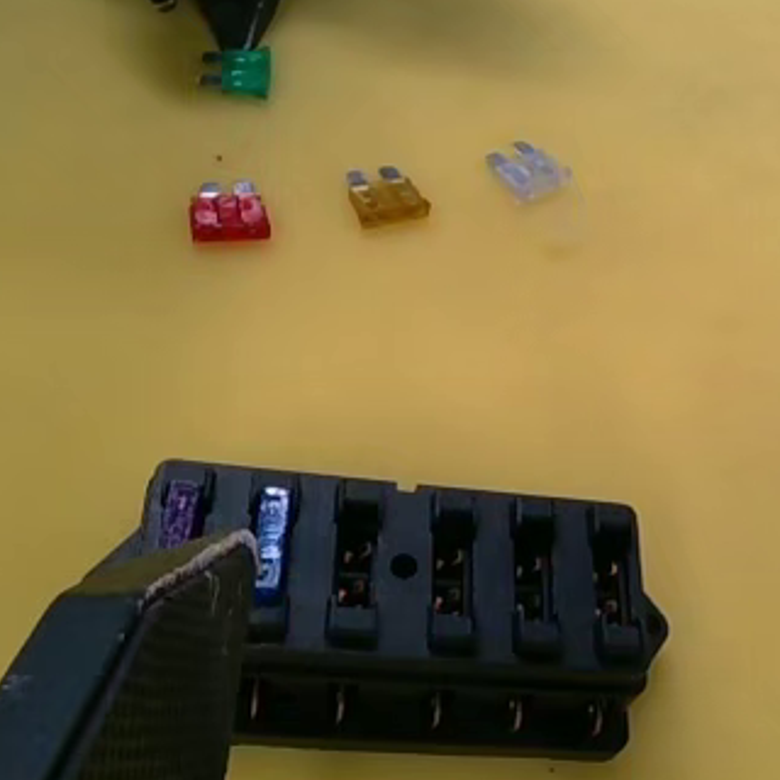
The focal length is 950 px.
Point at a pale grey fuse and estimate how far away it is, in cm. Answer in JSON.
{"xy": [525, 169], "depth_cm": 25.7}
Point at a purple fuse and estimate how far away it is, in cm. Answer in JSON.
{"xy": [184, 508], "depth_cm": 16.8}
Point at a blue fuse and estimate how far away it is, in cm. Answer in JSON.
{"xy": [271, 520], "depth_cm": 16.6}
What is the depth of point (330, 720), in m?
0.165
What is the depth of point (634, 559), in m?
0.178
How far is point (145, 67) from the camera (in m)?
0.252
